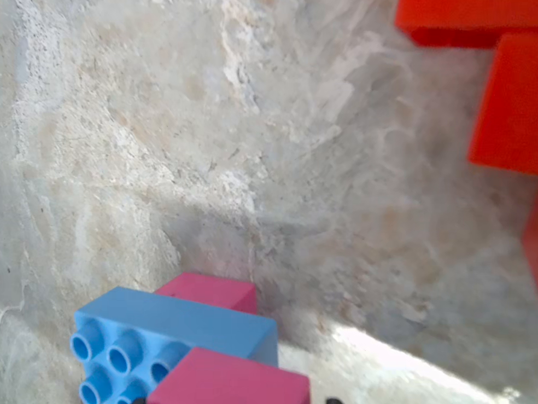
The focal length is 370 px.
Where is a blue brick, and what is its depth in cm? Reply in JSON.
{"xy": [140, 329], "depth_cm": 10.8}
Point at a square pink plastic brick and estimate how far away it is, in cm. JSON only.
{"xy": [224, 293], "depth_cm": 12.6}
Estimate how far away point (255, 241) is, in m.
0.13
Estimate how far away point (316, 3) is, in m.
0.10
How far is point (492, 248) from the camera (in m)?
0.09
